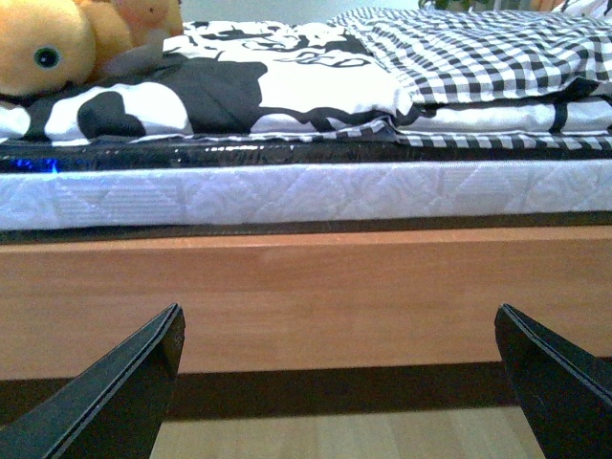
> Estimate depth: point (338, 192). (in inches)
~13 inches
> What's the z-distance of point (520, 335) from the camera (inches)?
~3 inches
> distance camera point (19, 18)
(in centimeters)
~29 centimeters
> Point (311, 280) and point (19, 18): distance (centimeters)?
~31 centimeters
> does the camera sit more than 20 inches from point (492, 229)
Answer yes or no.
no
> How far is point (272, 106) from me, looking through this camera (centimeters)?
~33 centimeters
